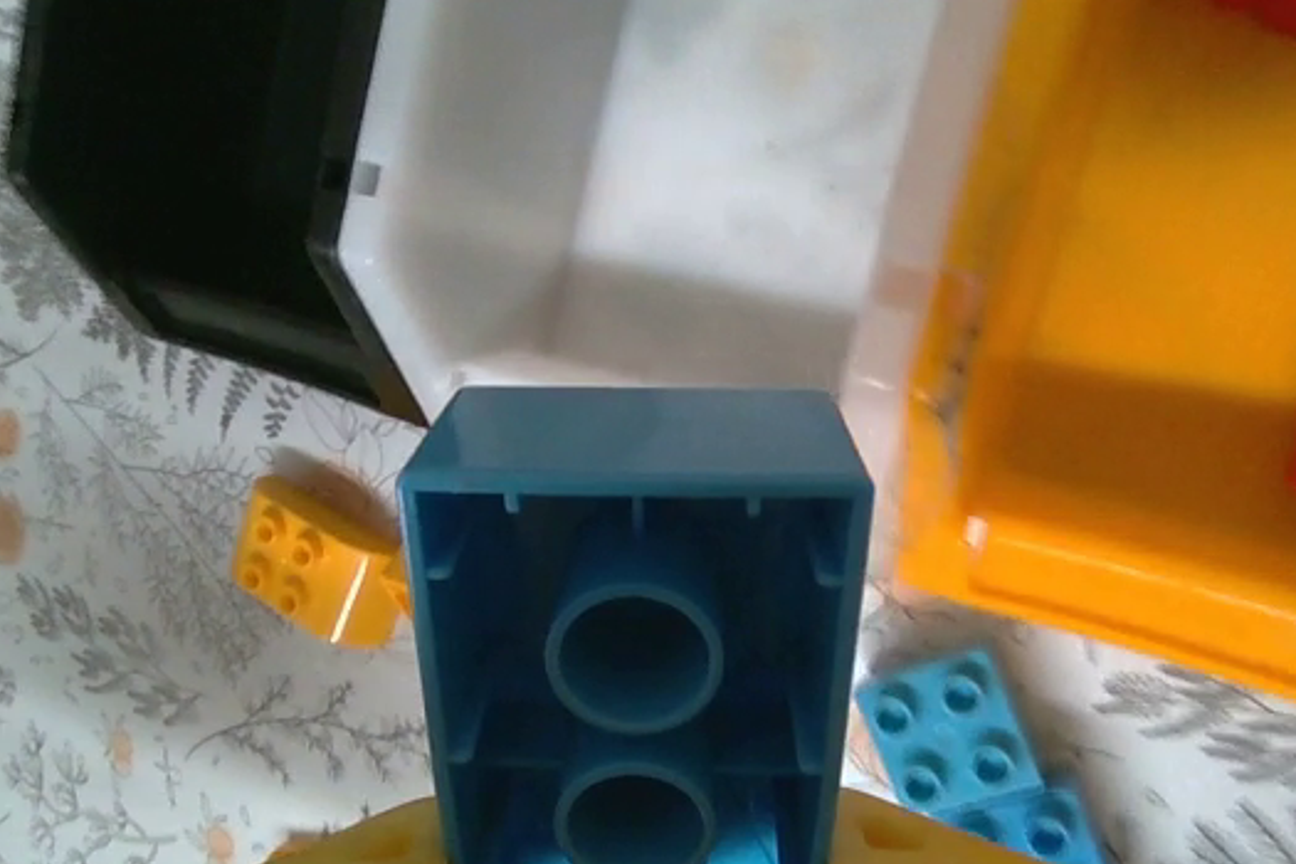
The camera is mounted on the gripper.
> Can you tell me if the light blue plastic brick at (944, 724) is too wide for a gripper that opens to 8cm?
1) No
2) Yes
1
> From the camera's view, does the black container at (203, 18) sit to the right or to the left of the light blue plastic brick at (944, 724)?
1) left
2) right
1
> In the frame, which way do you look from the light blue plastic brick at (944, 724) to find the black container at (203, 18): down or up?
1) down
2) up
2
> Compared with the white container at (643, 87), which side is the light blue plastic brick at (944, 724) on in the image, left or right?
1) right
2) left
1
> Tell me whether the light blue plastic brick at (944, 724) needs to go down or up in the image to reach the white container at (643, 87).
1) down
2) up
2
